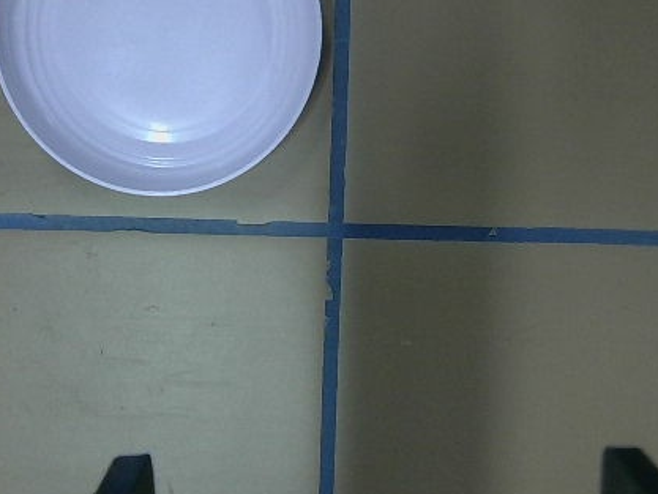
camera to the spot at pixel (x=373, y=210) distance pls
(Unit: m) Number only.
0.481
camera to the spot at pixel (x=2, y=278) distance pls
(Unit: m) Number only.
0.483
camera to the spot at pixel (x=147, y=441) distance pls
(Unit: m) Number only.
0.504
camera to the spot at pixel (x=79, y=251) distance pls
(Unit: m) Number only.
0.481
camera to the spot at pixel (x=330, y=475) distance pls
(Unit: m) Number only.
0.510
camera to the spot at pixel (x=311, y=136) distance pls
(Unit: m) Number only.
0.472
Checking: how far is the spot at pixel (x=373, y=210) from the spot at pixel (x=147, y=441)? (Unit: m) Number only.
0.219
